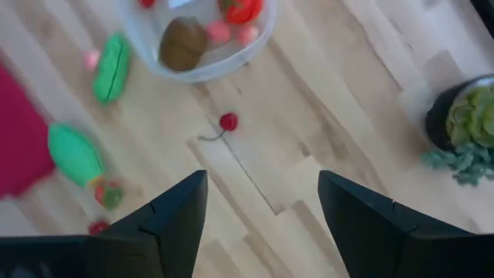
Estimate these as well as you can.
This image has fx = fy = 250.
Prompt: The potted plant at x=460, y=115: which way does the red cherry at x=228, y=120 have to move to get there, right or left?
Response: Right.

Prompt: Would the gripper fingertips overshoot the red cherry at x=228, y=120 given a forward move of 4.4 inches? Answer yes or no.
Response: No.

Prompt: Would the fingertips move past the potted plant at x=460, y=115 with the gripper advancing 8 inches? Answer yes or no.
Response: Yes.

